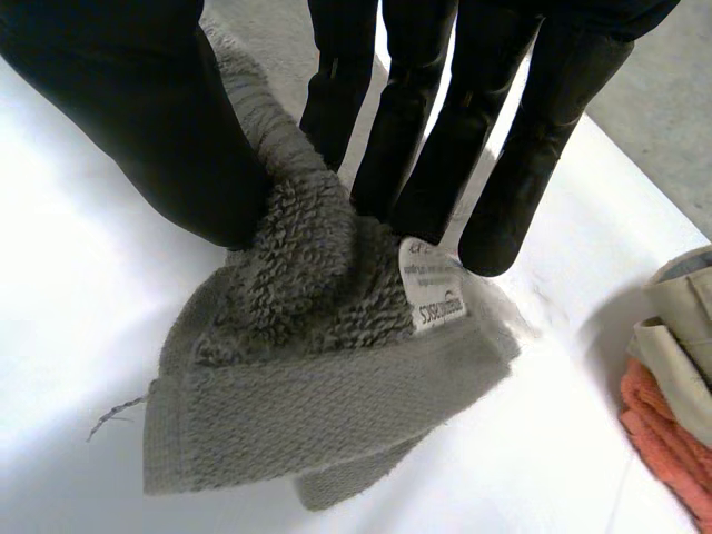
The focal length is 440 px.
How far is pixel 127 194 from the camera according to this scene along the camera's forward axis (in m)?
0.217

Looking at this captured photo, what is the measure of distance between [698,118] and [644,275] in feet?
0.839

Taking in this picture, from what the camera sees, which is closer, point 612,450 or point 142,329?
point 142,329

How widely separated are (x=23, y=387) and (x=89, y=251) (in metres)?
0.062

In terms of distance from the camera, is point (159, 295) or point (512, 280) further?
point (512, 280)

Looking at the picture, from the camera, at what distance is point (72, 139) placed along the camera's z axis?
21.9 centimetres

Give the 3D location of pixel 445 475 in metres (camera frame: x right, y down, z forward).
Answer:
(0.047, 0.106, 0.218)

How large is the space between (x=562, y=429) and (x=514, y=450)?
4.5cm

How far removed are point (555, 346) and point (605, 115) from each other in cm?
43.4

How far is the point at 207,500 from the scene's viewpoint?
0.166 meters

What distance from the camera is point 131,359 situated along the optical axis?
0.587 ft

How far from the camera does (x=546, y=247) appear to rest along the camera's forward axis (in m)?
0.367

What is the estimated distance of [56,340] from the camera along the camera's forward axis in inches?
6.69

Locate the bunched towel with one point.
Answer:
[322,378]

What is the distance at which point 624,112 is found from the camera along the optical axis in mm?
575

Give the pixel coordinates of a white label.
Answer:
(432, 292)

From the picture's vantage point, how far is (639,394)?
27.9 centimetres

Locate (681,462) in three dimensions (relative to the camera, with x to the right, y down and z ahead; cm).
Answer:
(20.4, 12.3, 26.9)

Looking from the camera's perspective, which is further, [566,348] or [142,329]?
[566,348]
